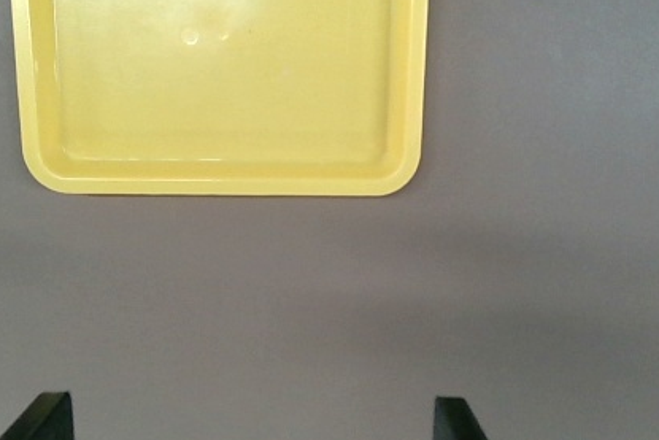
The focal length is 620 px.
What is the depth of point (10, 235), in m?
0.548
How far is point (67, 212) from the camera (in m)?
0.545
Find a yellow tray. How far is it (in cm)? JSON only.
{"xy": [219, 13], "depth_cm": 51.3}
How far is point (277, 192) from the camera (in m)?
0.524
